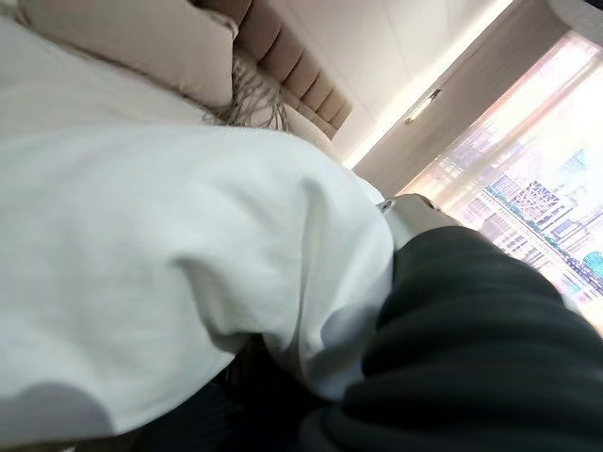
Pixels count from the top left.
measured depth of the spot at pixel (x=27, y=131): 38.4 cm
